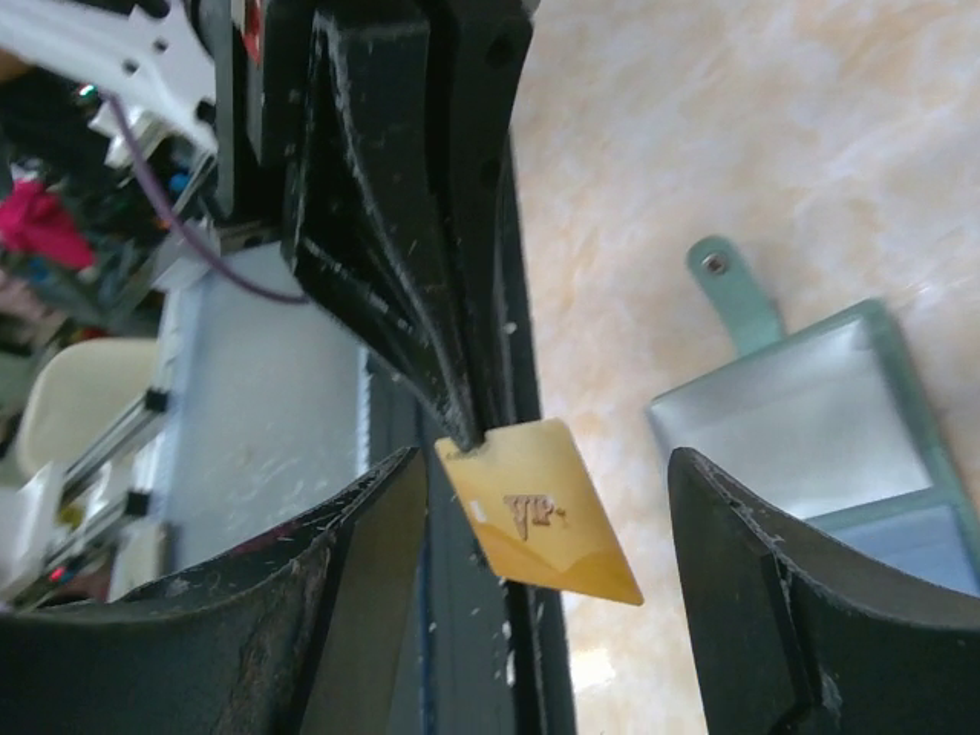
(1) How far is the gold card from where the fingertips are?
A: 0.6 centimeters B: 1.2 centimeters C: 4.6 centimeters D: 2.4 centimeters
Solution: C
